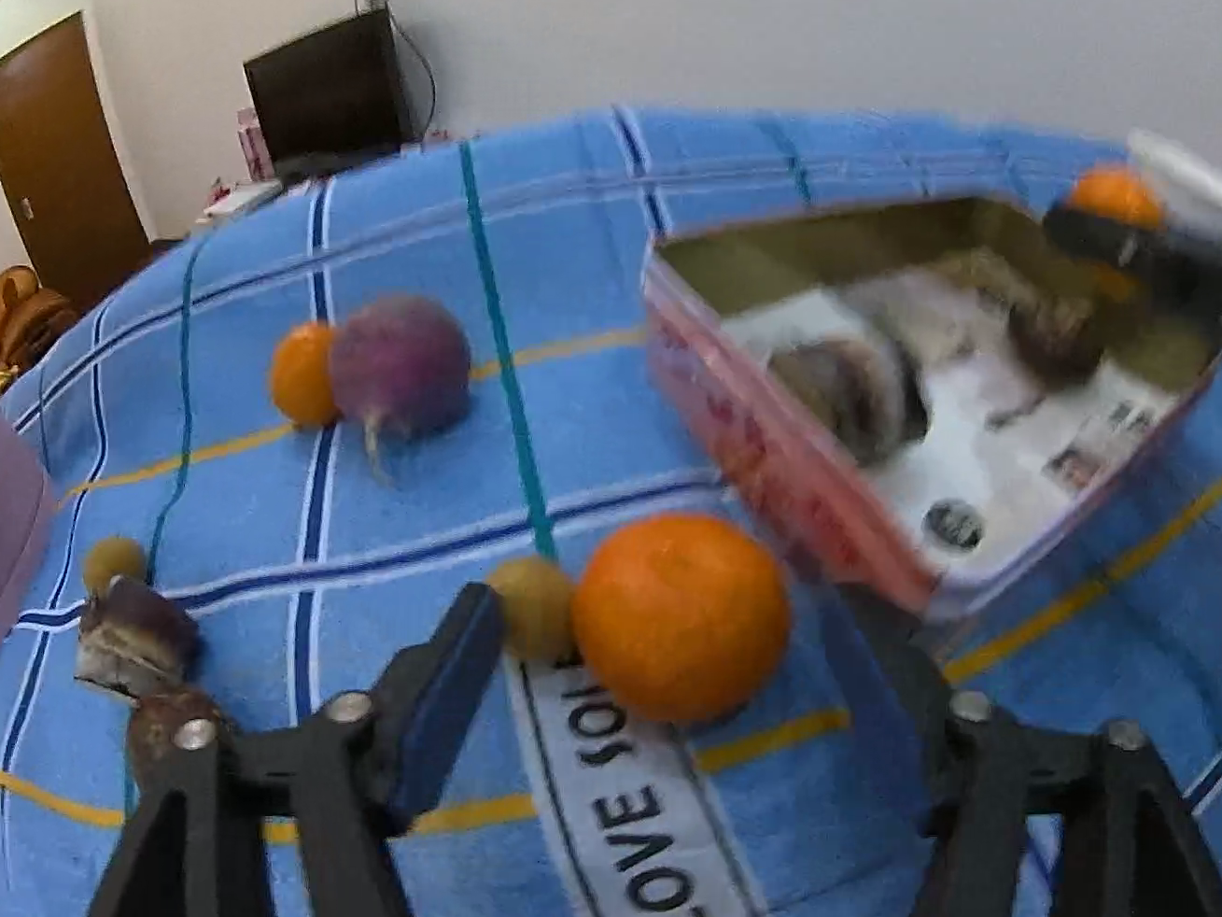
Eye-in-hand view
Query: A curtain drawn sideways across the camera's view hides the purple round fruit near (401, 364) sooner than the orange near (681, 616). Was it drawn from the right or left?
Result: Left
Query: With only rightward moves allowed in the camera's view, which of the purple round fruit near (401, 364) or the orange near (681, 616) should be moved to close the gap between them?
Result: The purple round fruit
